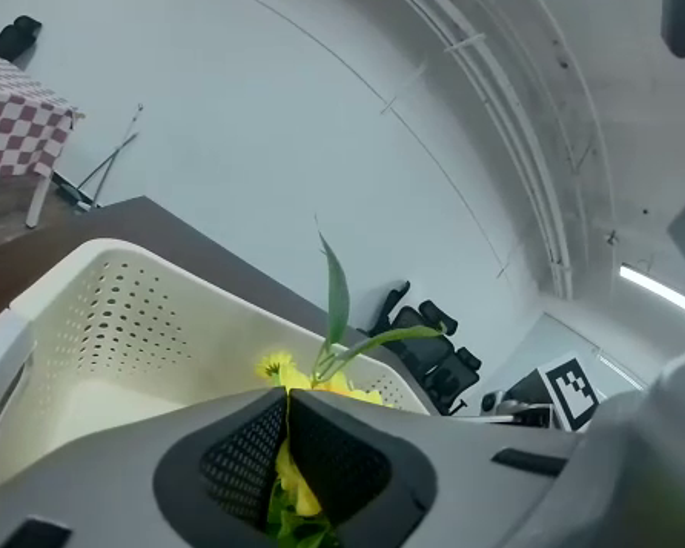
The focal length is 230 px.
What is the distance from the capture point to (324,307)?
209.9 cm

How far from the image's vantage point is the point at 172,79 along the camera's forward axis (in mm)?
1036

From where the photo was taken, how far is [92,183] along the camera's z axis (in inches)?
40.82

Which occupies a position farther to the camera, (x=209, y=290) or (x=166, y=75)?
(x=166, y=75)

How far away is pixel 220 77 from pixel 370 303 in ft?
7.396

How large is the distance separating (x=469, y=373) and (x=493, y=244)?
1483 millimetres

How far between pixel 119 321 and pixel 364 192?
188.8cm

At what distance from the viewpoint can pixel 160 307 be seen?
0.137m

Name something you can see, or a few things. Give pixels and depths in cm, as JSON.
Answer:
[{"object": "basket", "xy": [108, 323], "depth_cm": 11.5}]

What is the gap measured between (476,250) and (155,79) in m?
3.336

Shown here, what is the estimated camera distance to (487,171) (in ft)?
7.216

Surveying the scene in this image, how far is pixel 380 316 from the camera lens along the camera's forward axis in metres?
2.154

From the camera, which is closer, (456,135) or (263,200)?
(263,200)

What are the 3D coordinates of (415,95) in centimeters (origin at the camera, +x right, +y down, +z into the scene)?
(67.8, -148.2, 168.3)

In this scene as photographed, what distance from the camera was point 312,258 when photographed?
189.5 cm

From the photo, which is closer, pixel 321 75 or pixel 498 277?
pixel 321 75

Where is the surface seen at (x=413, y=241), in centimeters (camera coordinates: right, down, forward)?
(66.7, -29.5, 215.9)

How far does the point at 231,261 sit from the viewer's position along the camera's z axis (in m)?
0.576
